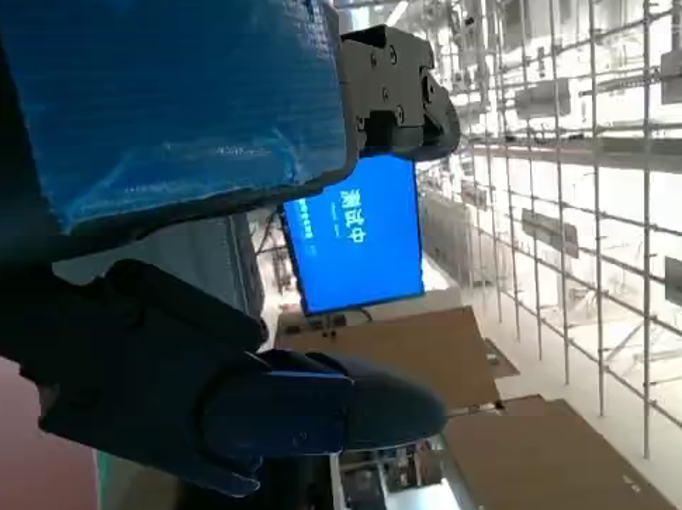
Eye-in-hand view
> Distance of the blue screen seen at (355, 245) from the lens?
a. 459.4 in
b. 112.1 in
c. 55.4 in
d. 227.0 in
c
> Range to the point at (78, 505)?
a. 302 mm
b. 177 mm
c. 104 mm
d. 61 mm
a
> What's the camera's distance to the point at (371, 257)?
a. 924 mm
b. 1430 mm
b
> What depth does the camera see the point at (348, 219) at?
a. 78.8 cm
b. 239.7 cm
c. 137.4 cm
c
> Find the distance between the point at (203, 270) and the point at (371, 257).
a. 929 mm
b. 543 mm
b
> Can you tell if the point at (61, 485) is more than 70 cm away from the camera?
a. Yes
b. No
b
